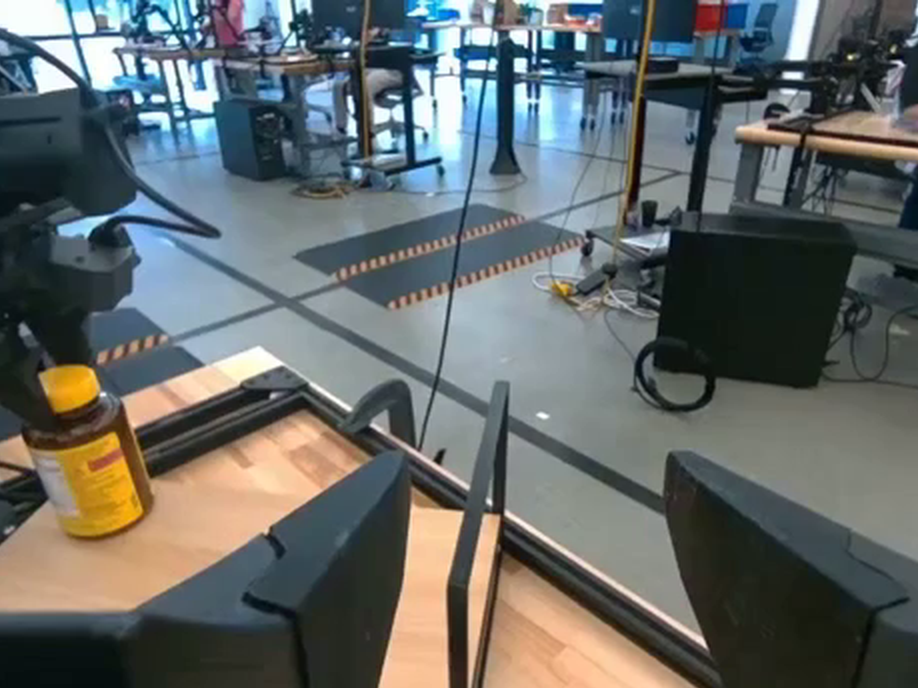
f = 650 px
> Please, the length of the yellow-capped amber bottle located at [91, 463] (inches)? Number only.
5.6
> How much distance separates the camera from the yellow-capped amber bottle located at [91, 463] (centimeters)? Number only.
49.8
